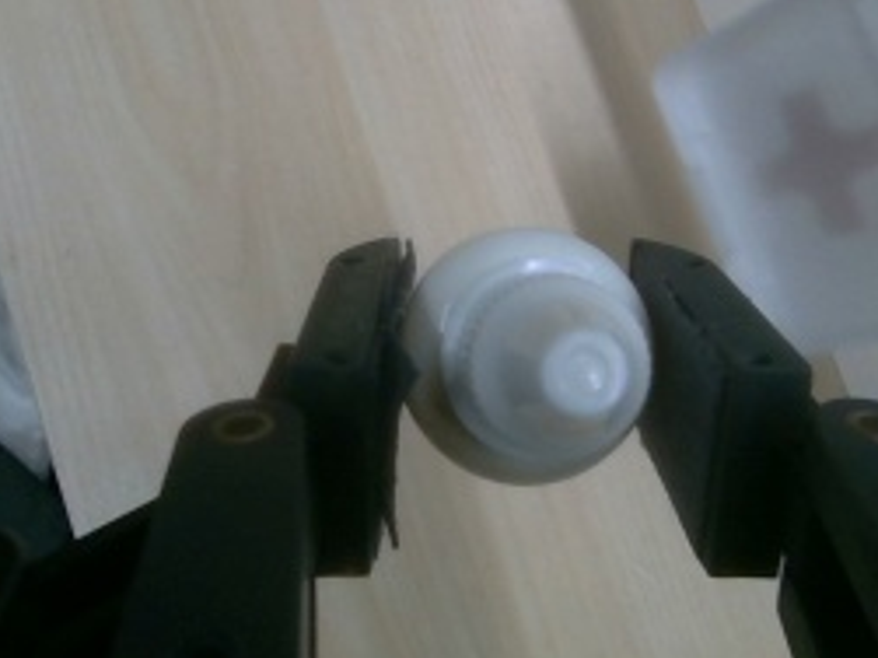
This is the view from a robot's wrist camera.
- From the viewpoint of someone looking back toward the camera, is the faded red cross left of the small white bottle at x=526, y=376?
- Yes
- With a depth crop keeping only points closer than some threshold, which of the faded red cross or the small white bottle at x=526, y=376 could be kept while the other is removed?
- The small white bottle
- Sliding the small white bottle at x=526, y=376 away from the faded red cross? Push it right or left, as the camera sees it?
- Left
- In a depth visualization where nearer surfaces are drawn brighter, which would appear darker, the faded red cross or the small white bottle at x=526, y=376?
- The faded red cross
